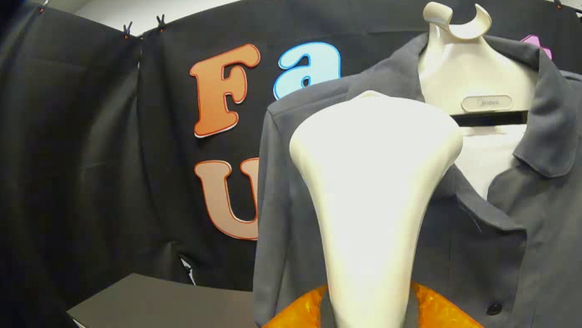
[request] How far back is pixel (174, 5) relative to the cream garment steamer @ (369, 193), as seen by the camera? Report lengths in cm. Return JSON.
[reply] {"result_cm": 94.3}
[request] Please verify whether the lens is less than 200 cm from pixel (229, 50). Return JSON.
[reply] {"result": true}
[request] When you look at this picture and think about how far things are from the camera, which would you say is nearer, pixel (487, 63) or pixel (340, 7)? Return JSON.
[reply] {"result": "pixel (487, 63)"}
